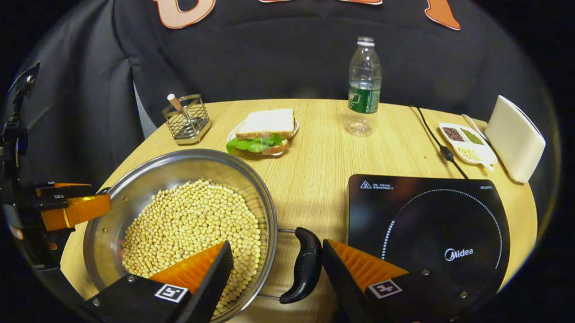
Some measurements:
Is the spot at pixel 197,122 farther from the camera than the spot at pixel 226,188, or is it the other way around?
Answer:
The spot at pixel 197,122 is deeper.
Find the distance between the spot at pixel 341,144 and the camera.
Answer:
The spot at pixel 341,144 sits about 37 cm away.
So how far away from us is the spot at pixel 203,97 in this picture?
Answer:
66 cm.
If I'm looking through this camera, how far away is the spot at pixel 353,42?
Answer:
43 cm from the camera.
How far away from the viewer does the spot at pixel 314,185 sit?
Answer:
Somewhere near 29 cm.
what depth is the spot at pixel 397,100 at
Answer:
The depth is 53 cm.
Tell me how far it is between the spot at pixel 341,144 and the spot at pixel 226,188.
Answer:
I get 24 cm.
